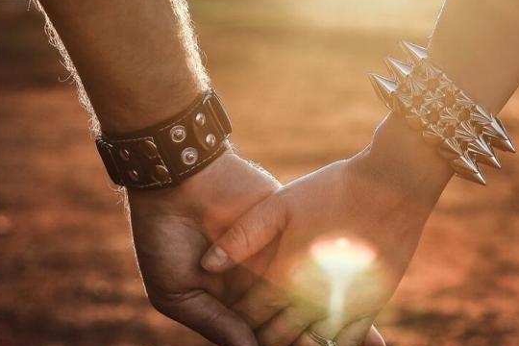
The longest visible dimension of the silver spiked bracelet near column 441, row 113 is 8 centimeters.
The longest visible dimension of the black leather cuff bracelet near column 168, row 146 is 7 centimeters.
